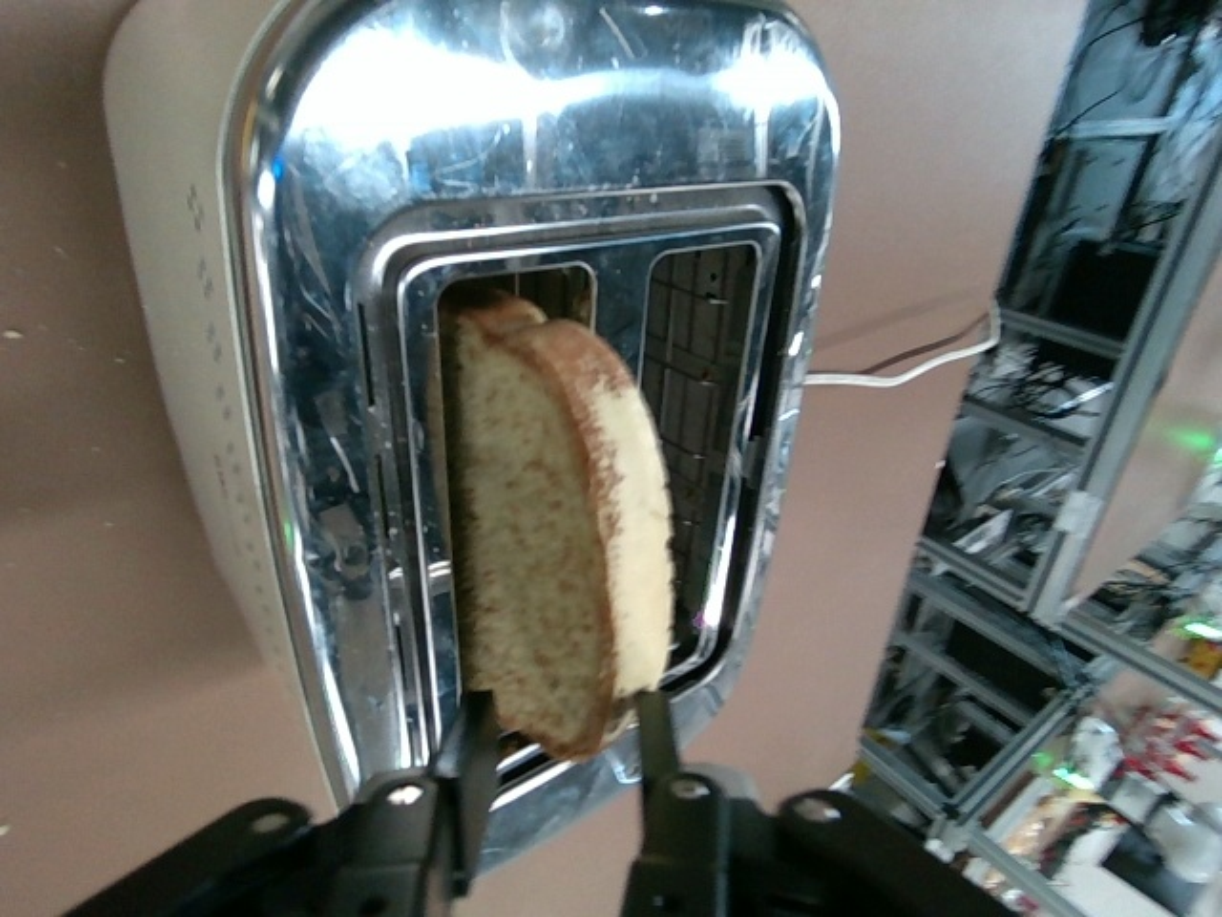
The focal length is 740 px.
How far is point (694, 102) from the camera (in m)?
0.150
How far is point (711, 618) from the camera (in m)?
0.253
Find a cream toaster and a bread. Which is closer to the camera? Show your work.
Cream toaster: pixel (535, 115), depth ≈ 13.0 cm
Bread: pixel (556, 556), depth ≈ 15.7 cm
Depths: 13.0 < 15.7
Answer: cream toaster
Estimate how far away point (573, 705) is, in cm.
16.6
